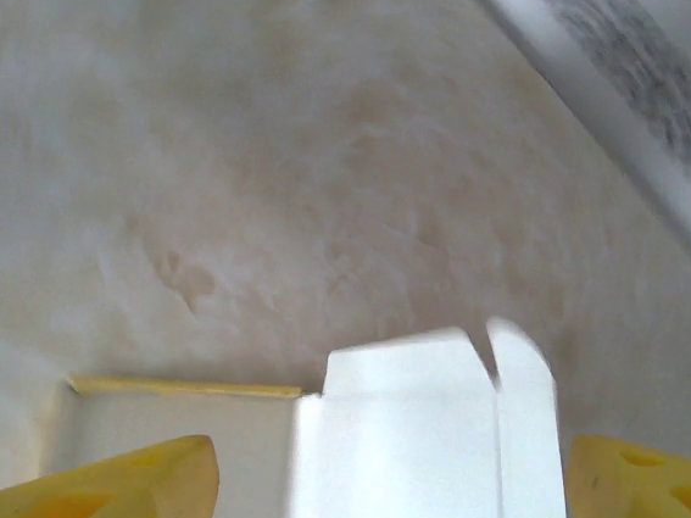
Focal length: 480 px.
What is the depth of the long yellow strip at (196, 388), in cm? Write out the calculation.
Actual size ≈ 14.0 cm
Opposite edges: (69, 384), (301, 392)
Size in the image = √((301 - 69)² + (392 - 384)²) = 232 px
Depth = focal length · actual size / size in the image = 480 · 14.0 / 232 = 29.0 cm
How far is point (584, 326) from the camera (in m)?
0.441
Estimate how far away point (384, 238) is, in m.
0.393
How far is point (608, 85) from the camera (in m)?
0.510
